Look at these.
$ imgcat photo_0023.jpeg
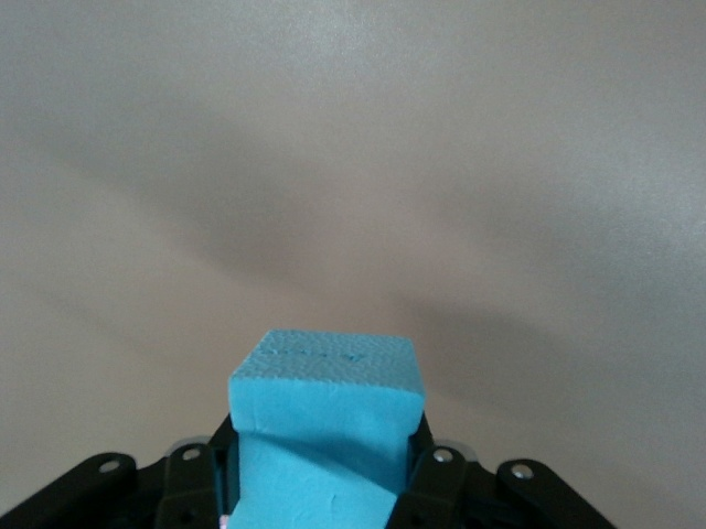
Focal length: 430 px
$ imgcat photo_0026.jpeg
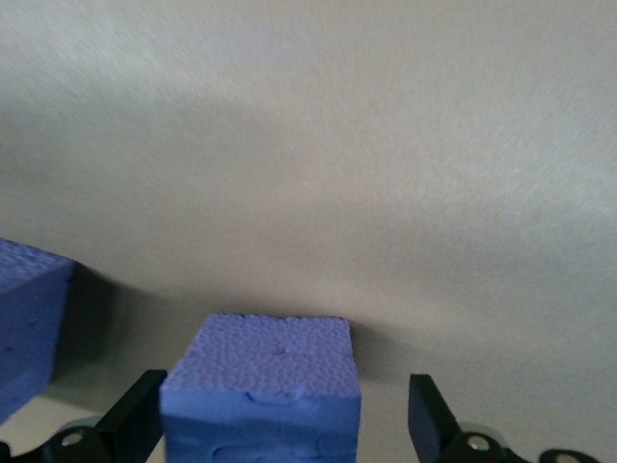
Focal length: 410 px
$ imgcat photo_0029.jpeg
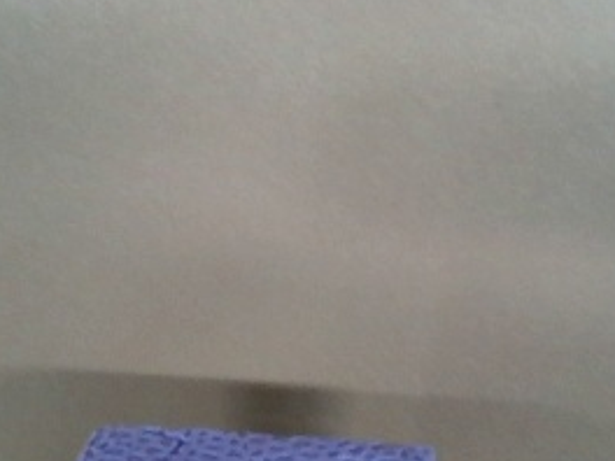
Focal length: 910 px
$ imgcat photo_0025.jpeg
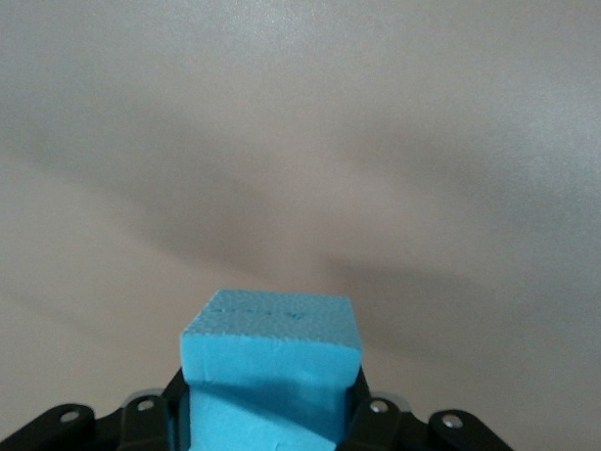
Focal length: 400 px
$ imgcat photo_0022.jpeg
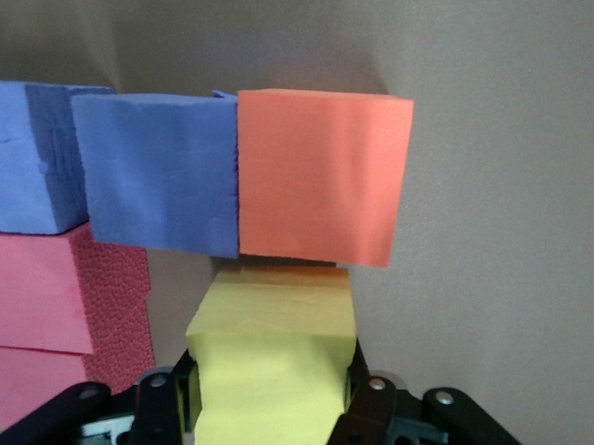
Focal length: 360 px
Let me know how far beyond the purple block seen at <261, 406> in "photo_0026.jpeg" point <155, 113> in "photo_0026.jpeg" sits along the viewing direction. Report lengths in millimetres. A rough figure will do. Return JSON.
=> {"answer_mm": 45}
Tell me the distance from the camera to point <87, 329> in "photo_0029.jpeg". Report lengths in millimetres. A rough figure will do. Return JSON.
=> {"answer_mm": 196}
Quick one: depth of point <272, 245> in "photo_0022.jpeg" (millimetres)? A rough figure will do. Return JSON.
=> {"answer_mm": 140}
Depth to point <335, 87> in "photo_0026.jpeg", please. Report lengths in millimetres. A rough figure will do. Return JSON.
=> {"answer_mm": 154}
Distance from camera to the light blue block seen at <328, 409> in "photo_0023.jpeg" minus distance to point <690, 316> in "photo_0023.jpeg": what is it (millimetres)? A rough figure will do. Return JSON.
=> {"answer_mm": -157}
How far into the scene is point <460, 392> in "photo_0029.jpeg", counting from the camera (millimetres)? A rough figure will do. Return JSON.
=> {"answer_mm": 197}
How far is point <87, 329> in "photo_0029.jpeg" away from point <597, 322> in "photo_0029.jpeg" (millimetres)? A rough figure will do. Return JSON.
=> {"answer_mm": 110}
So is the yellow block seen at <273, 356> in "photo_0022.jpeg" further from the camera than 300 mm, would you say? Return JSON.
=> {"answer": false}
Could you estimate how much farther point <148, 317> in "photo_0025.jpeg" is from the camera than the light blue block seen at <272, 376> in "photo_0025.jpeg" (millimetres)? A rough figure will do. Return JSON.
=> {"answer_mm": 202}
